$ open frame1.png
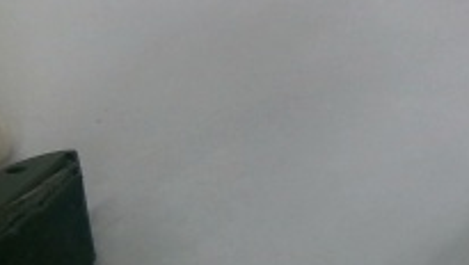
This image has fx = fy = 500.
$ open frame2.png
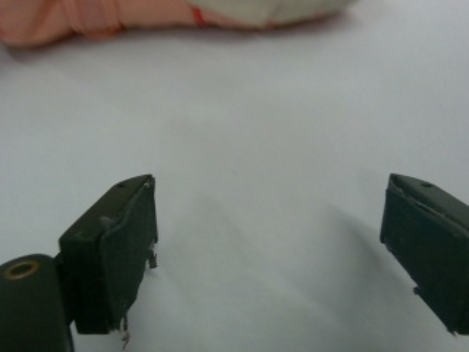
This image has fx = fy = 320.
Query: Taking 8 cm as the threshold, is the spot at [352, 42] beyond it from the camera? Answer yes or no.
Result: yes
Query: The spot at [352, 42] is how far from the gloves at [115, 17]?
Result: 13.0 cm
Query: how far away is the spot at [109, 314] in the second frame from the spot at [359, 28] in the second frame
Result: 19.4 cm
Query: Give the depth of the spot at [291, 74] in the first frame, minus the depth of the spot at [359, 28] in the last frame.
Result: -7.2 cm
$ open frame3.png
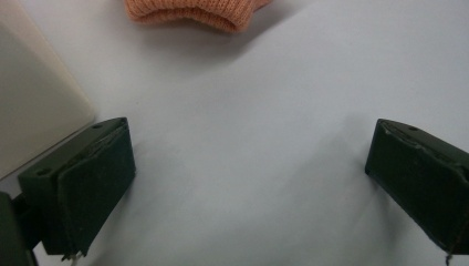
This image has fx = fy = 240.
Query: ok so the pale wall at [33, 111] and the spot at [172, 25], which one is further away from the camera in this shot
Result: the spot at [172, 25]
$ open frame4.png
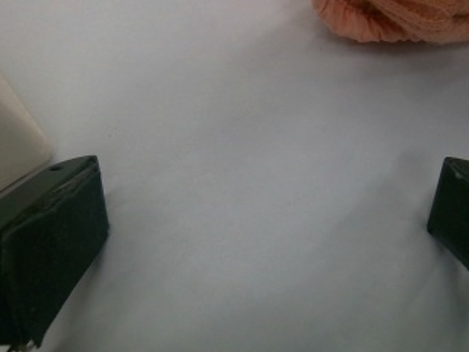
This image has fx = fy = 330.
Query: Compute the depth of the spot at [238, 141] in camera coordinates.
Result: 10.7 cm
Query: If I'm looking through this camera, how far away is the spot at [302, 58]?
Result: 12.1 cm
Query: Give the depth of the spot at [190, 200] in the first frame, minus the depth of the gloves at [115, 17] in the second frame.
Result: -6.4 cm
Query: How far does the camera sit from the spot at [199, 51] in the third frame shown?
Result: 11.9 cm
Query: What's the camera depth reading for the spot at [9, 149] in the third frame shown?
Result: 8.4 cm
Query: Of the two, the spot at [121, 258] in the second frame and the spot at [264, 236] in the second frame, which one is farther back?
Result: the spot at [264, 236] in the second frame
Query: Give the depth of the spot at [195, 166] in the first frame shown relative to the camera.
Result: 10.5 cm
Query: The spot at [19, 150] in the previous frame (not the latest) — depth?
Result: 8.7 cm
